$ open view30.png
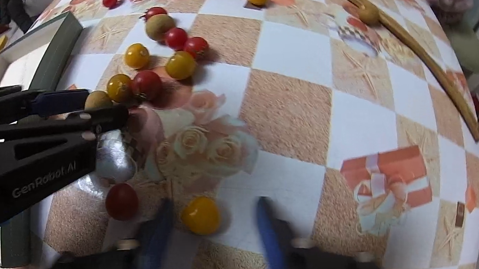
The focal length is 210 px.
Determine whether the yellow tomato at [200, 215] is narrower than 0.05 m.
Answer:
Yep.
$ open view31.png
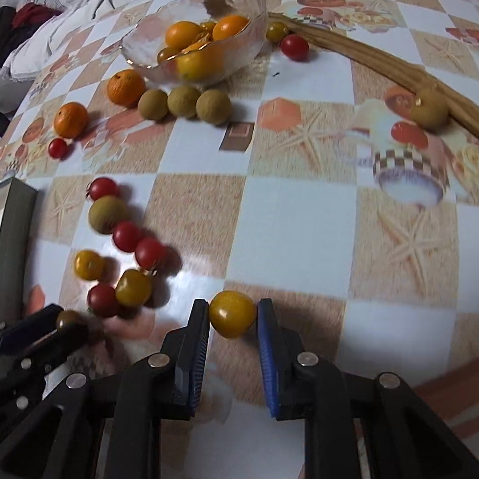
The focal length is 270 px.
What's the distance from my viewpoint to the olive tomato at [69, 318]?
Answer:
Roughly 0.148 m.
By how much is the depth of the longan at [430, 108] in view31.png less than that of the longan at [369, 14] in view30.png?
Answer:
0.028 m.
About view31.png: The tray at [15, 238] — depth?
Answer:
Roughly 0.199 m.
